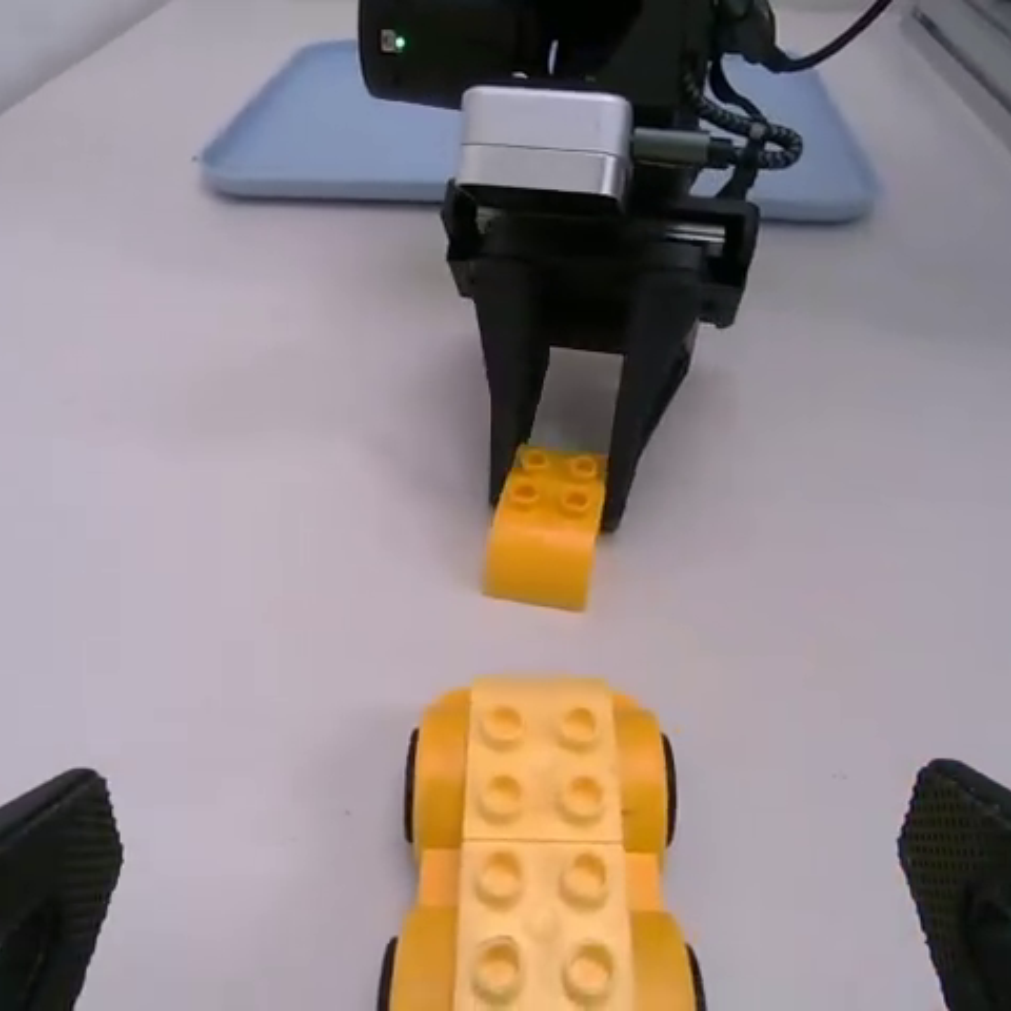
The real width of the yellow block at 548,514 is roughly 3.2 centimeters.
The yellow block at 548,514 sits 25.0 centimeters from the camera.
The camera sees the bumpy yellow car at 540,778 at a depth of 17.1 centimeters.
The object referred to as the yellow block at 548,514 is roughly 5.0 centimeters long.
